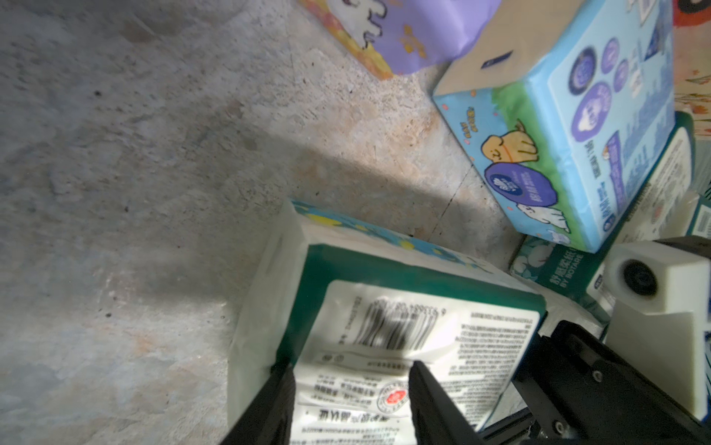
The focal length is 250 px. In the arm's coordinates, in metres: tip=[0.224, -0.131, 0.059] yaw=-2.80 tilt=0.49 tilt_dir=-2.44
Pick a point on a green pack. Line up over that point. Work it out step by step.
Green pack: pixel (384, 308)
Spot straight below the gripper: (350, 368)
Offset right in the image ≈ 0.012 m
Offset up in the image ≈ 0.022 m
Image right, in the arm's axes = (cos(yaw), sin(yaw)) = (cos(-2.80), sin(-2.80)) = (-0.942, -0.335)
Image up, in the arm's axes = (-sin(yaw), cos(yaw)) = (0.335, -0.942)
Move = offset right · image right + offset up · image up = 0.012 · (-0.942, -0.335) + 0.022 · (0.335, -0.942) = (-0.004, -0.025) m
Target = tip + move = (0.224, -0.131) + (-0.004, -0.025) = (0.220, -0.156) m
Distance to move = √((-0.004)² + (-0.025)²) = 0.025 m
Lined up already (within 0.02 m)? 0.025 ≥ 0.02, so no
